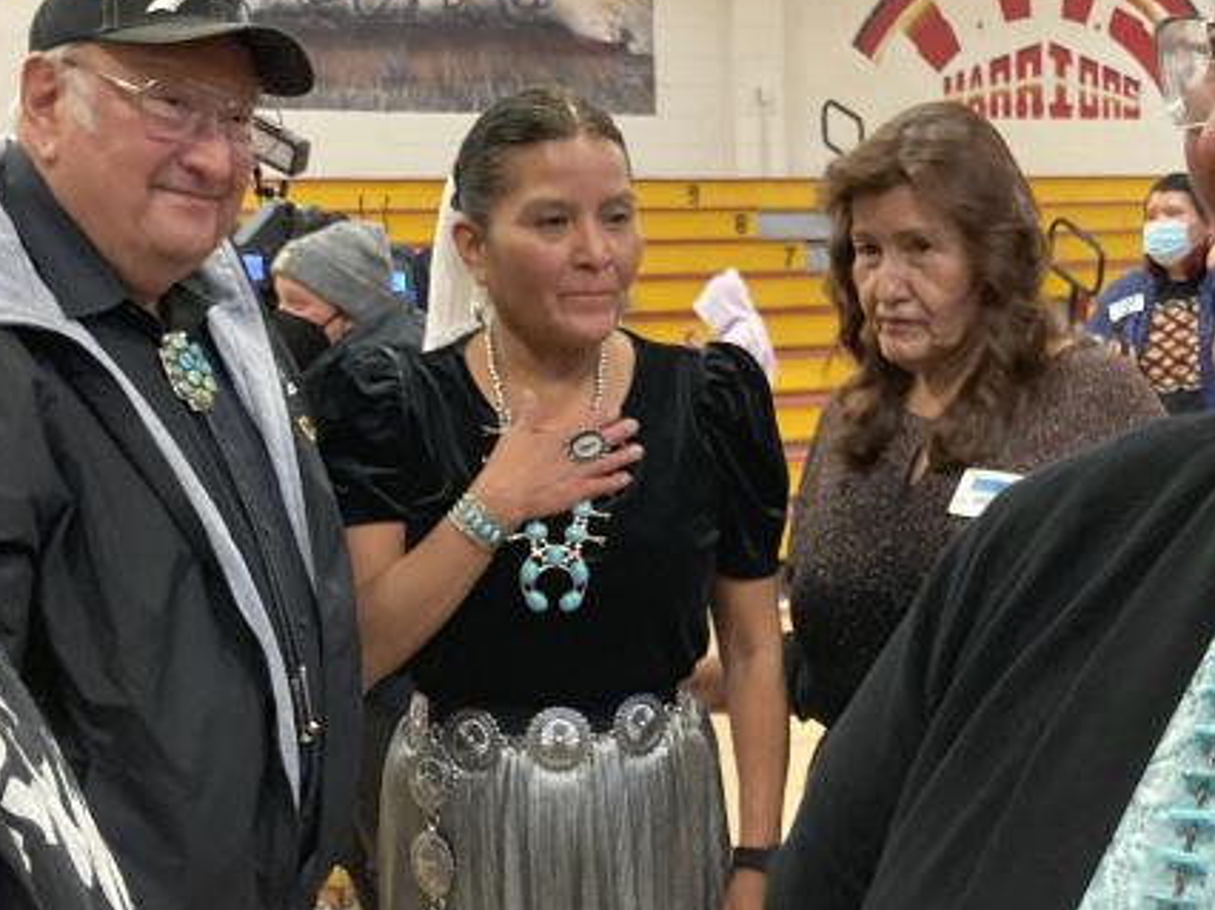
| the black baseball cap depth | 6 ft |
